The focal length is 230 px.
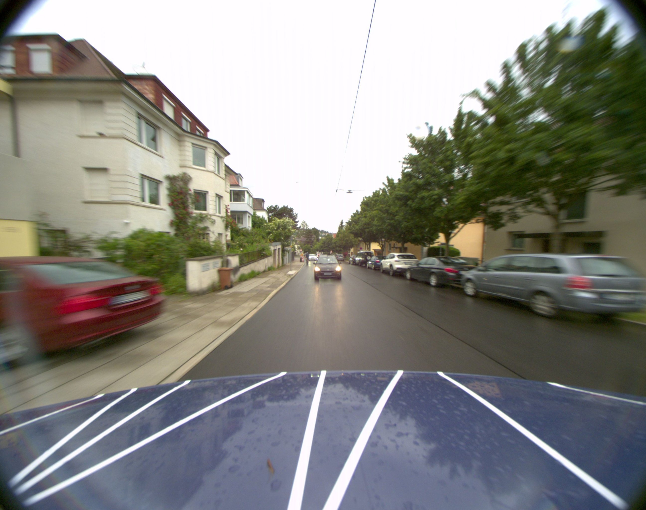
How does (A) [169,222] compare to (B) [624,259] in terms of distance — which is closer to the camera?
(B) [624,259]

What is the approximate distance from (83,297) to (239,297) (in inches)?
215

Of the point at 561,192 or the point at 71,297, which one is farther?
the point at 561,192

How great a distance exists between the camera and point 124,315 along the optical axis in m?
3.51

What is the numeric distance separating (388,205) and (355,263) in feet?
43.4

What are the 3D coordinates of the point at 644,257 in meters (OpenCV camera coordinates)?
(11.80, 0.00, 8.35)

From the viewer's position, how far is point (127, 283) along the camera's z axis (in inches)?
166

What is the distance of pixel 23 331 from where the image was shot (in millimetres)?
2782

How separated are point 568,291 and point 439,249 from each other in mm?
19243

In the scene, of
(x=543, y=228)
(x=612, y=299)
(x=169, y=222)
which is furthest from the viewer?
(x=169, y=222)

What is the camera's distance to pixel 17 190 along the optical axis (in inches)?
228

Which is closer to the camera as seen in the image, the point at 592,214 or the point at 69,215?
the point at 592,214

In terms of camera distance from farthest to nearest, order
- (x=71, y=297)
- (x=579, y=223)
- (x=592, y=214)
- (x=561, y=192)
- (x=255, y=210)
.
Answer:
(x=255, y=210) → (x=579, y=223) → (x=592, y=214) → (x=561, y=192) → (x=71, y=297)

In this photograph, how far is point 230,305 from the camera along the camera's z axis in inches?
294

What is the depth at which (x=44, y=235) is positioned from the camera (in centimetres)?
832

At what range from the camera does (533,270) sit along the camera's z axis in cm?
600

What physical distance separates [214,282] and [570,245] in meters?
16.2

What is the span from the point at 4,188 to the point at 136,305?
571 centimetres

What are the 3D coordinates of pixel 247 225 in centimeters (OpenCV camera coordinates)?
(-1006, -425, 2974)

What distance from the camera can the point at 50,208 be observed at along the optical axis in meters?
10.7

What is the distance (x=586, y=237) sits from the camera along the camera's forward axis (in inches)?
372

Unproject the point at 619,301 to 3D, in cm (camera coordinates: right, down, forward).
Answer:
(623, 93, 478)

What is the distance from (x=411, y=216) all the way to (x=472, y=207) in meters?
4.39
